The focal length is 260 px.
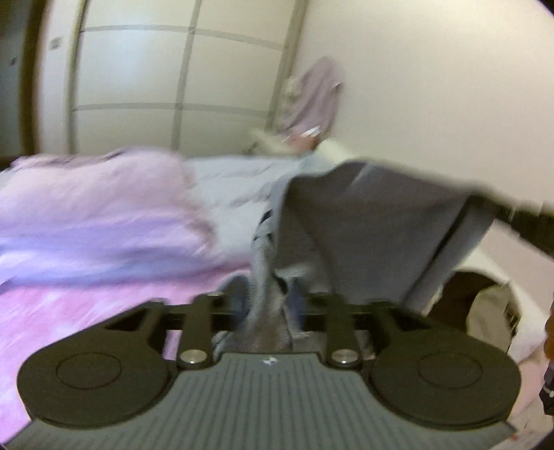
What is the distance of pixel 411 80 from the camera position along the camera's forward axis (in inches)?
36.59

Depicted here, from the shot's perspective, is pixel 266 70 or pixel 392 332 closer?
pixel 392 332

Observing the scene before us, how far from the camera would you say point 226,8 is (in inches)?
53.70

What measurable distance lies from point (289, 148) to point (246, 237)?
2.827ft

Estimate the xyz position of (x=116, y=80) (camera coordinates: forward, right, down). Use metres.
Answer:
(1.349, -1.047, -0.982)

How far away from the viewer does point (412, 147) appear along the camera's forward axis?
38.64 inches

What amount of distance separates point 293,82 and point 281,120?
29.3 cm

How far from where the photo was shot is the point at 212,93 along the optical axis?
5.554 feet

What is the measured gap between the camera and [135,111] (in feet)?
4.98

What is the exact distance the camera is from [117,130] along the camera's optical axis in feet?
5.00

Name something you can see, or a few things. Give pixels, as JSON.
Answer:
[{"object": "grey garment", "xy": [373, 222]}]

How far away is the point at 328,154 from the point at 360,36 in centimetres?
76.0

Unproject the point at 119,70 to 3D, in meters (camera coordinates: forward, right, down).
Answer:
(1.321, -1.024, -1.047)

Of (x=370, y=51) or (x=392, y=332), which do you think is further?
(x=370, y=51)

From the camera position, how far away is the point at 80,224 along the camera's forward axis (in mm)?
505

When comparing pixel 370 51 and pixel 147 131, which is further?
pixel 147 131

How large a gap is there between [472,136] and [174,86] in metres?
1.78

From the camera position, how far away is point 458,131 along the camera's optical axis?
0.78 m
